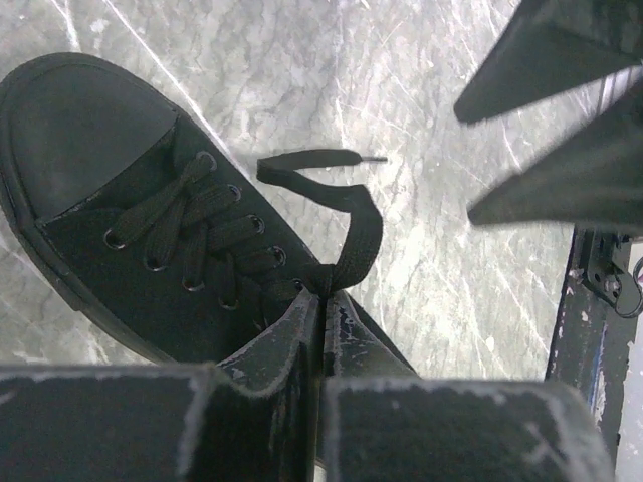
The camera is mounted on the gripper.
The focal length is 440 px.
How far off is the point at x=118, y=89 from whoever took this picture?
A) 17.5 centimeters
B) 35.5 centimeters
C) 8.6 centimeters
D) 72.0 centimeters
A
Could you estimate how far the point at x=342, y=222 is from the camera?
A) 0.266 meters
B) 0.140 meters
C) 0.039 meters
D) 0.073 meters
A
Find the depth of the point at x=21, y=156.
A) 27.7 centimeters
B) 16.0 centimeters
B
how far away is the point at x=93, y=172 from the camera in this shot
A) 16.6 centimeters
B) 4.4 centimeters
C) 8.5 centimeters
A
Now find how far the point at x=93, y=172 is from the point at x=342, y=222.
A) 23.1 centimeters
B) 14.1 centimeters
B
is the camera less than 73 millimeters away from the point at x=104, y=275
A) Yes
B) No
B
